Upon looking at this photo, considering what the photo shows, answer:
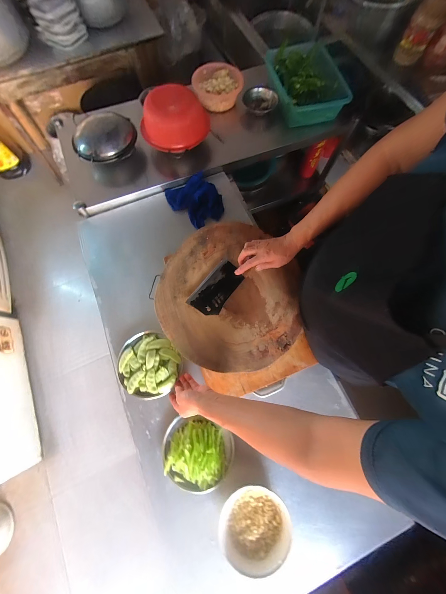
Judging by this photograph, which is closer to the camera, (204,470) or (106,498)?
(204,470)

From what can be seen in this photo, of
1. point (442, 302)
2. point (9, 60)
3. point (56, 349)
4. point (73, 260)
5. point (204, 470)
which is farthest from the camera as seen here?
point (73, 260)

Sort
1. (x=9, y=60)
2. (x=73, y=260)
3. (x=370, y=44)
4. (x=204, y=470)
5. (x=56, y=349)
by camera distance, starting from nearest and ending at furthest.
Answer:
(x=204, y=470)
(x=370, y=44)
(x=9, y=60)
(x=56, y=349)
(x=73, y=260)

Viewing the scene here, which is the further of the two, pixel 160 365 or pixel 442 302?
pixel 160 365

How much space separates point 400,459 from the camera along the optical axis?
0.706 feet

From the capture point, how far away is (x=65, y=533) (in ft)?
3.41

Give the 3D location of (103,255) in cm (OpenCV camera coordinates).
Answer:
(-41.1, -14.4, 73.6)

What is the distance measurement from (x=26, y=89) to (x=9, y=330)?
124.1 centimetres

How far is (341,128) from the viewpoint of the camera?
84.8 cm

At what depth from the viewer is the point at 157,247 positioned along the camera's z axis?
0.79 m

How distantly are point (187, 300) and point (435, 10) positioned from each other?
106.2 cm

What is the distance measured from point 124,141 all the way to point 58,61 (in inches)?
32.34

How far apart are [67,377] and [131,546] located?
2.920 ft

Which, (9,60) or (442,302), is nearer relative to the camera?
(442,302)

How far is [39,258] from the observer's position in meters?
1.46

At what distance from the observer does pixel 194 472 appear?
0.52 metres

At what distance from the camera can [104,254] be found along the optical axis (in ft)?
2.42

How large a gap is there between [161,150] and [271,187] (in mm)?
817

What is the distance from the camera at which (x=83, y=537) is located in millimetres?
1024

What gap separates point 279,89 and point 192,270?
76.7 cm

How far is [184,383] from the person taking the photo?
1.982ft

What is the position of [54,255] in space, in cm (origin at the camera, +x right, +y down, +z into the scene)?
(-115.6, -28.6, 147.8)

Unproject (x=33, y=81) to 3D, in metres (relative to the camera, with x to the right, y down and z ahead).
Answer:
(-0.924, -1.051, 1.049)
